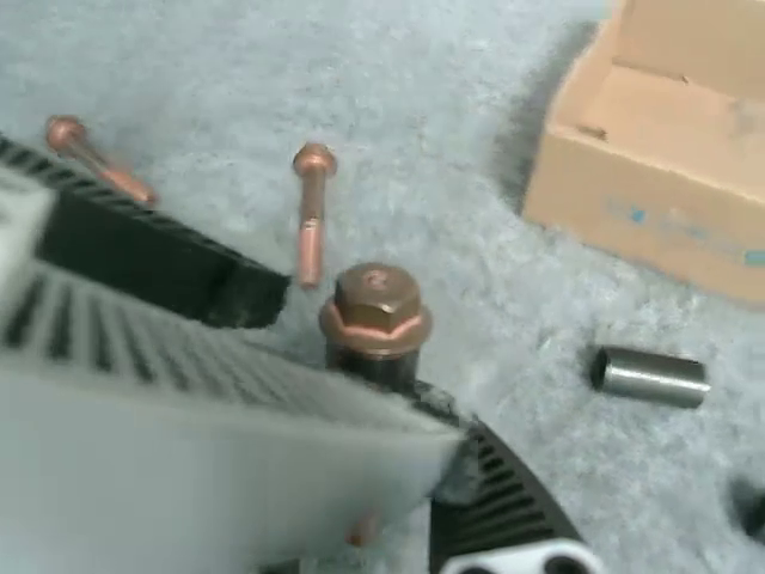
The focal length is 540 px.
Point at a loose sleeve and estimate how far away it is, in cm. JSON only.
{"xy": [652, 374], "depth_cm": 18.9}
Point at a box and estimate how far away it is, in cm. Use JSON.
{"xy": [669, 203], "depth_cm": 20.6}
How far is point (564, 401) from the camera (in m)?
0.197
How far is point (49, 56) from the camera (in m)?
0.318
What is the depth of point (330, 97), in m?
0.302
